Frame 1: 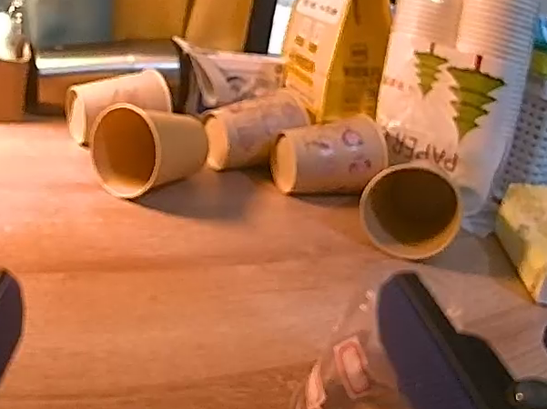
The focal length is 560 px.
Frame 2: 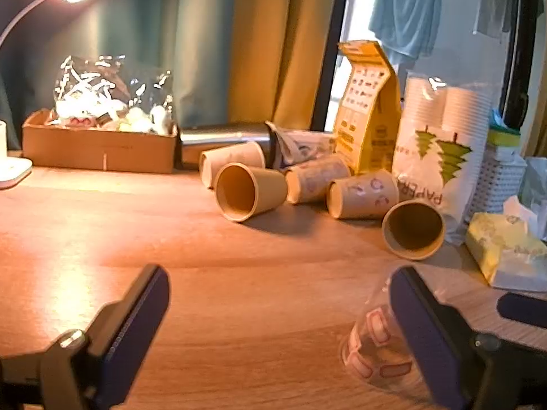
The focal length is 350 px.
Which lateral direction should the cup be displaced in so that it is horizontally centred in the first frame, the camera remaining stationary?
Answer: right
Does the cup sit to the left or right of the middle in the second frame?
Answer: right
